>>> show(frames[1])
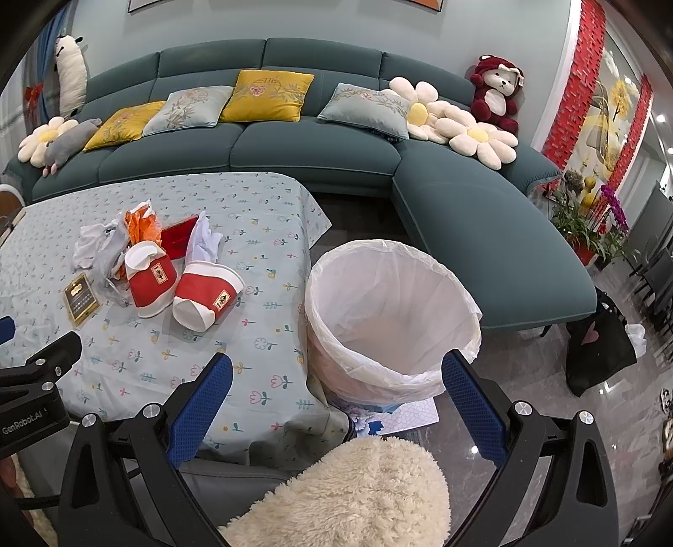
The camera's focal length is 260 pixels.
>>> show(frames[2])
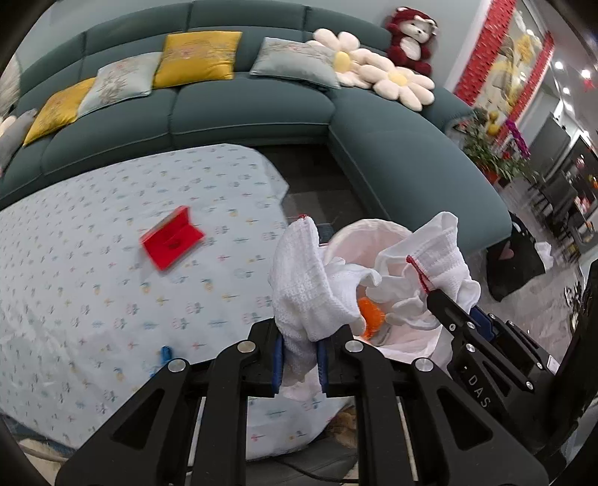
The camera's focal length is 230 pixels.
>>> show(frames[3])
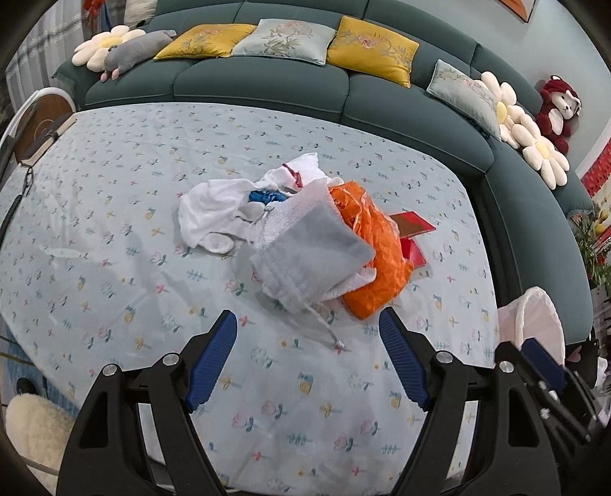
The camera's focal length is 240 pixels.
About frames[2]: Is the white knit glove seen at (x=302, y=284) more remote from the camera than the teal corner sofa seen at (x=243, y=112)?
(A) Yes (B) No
(B)
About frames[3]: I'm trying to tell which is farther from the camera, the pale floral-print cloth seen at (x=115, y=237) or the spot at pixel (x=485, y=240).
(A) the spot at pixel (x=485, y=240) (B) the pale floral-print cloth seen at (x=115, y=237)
(A)
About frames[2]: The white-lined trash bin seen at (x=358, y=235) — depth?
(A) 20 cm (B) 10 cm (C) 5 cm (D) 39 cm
(D)
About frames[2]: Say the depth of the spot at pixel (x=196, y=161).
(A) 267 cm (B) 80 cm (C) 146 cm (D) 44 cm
(D)
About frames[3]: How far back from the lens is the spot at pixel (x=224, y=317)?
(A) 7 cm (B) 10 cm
(B)
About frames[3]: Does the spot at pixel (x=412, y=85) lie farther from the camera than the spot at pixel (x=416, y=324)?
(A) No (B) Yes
(B)
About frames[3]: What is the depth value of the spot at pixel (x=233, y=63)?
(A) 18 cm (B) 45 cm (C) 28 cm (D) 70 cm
(D)
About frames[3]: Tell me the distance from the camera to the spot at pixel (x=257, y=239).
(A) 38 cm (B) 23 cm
(B)
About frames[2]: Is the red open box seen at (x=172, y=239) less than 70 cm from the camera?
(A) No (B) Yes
(B)
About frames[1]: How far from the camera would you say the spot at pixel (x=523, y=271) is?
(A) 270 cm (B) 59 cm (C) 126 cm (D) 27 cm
(B)
